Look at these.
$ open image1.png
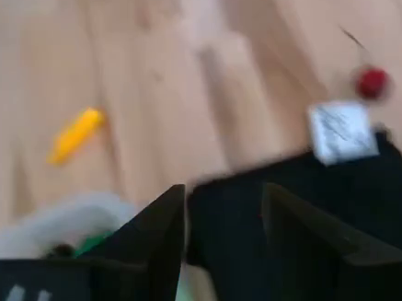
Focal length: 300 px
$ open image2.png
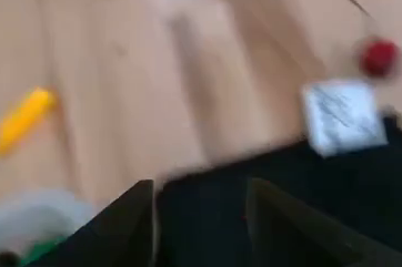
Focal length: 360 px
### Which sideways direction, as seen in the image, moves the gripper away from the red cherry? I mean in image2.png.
left

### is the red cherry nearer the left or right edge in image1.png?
right

